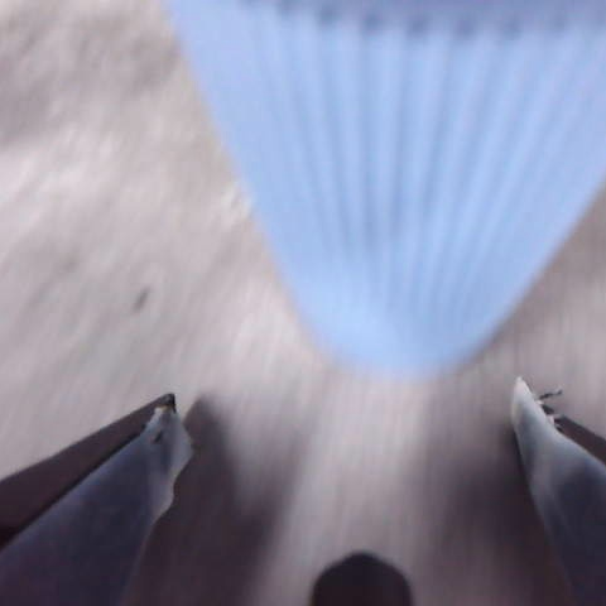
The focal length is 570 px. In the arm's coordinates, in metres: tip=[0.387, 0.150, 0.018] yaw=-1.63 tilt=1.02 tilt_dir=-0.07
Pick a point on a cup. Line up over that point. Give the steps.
Cup: at (442, 163)
Spot straight below the gripper: (351, 410)
Error right in the picture: about 0.008 m
Error up in the picture: about -0.007 m (measured in the arm's xy plane; from this camera angle, the point appears above the landing spot)
Picture right, in the arm's axes = (cos(yaw), sin(yaw)) = (cos(-1.63), sin(-1.63)) = (-0.059, -0.998)
Picture up, in the arm's axes = (-sin(yaw), cos(yaw)) = (0.998, -0.059)
Move = error right * picture right + error up * picture up = 0.008 * (-0.059, -0.998) + (-0.007) * (0.998, -0.059) = (-0.007, -0.008) m
Goal = tip + move = (0.387, 0.150) + (-0.007, -0.008) = (0.380, 0.142) m
Length of the move = sqrt((-0.007)^2 + (-0.008)^2) = 0.011 m
Lined up before moving (within 0.02 m)? 0.011 < 0.02, so yes
